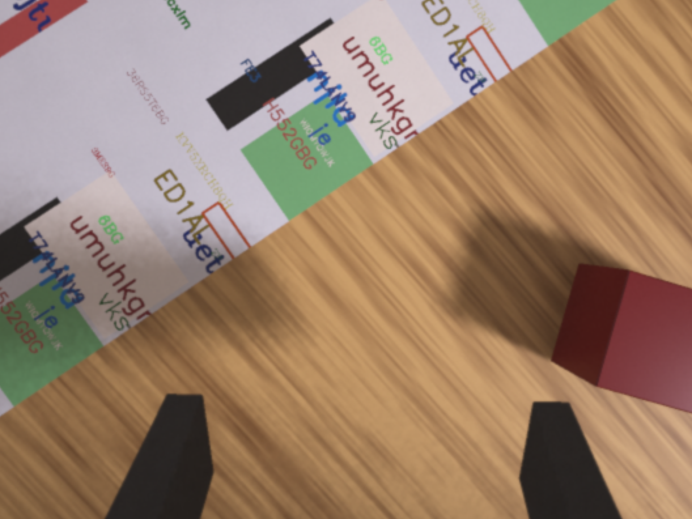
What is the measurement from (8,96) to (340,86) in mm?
93

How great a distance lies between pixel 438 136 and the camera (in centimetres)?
18.3

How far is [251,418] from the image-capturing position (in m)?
0.184

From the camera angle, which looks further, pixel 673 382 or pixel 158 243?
pixel 158 243

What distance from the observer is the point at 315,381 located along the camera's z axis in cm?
18.5

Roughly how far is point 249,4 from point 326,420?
0.403ft

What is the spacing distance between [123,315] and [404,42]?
11.3 cm

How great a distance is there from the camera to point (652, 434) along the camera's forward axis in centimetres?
19.1

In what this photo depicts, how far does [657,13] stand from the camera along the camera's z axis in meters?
0.184

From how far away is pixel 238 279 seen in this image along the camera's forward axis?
0.598 ft

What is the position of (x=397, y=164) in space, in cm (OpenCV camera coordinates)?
(1.5, -2.8, 18.3)

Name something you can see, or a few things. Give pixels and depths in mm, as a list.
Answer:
- block (644, 336): 157 mm

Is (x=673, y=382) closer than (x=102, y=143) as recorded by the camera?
Yes

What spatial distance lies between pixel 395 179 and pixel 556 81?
0.187 feet

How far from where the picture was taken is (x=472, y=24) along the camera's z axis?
0.182 metres

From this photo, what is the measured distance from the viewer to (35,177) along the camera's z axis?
17.8cm

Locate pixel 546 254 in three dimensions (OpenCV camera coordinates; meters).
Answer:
(0.060, -0.002, 0.186)
